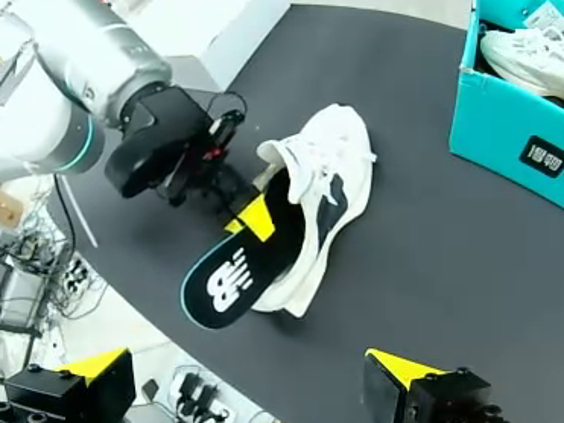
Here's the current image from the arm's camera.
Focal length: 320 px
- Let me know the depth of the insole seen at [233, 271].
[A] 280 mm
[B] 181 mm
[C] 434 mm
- A
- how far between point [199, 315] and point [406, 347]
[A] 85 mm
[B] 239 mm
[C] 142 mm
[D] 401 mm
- B
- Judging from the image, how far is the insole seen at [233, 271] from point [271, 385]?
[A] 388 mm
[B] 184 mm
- B
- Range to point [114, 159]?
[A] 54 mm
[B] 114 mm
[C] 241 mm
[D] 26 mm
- C
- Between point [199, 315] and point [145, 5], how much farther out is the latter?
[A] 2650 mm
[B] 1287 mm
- A
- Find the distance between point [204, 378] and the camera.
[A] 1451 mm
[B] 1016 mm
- B
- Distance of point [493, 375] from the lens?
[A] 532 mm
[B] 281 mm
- B
